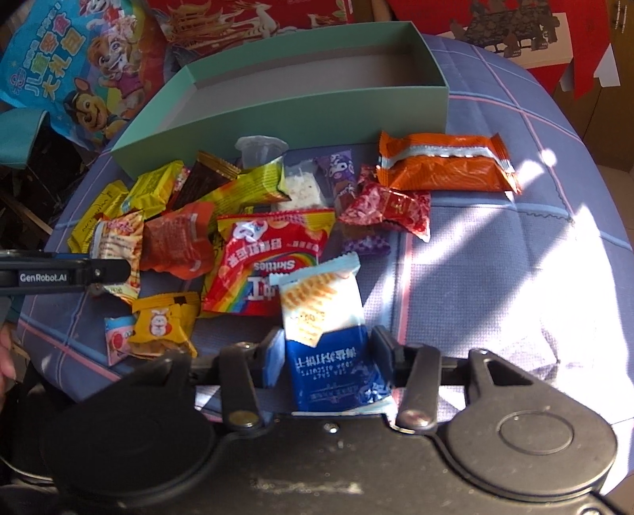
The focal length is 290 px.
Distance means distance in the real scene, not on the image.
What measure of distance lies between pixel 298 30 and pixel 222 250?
0.389m

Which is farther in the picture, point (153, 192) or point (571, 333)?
point (153, 192)

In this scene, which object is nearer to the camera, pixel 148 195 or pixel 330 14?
pixel 148 195

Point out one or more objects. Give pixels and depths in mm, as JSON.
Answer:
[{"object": "blue cracker packet", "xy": [333, 349], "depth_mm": 131}]

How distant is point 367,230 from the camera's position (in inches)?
7.74

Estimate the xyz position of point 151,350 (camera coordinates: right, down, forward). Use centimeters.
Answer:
(-12.1, 6.1, 16.9)

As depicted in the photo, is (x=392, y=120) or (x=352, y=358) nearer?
(x=352, y=358)

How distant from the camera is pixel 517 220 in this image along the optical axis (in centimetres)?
18.6

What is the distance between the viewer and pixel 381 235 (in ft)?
0.649

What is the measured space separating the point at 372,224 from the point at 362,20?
0.494m

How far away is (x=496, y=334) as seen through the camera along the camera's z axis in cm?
15.2

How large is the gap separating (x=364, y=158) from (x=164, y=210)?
7.43 inches

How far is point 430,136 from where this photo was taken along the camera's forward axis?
0.215 m

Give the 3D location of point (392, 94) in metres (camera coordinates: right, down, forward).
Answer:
(0.051, -0.134, 0.207)

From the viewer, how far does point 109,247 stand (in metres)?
0.197

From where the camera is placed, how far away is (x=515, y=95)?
290mm

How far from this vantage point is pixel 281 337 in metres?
0.128

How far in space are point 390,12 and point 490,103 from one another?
0.309m
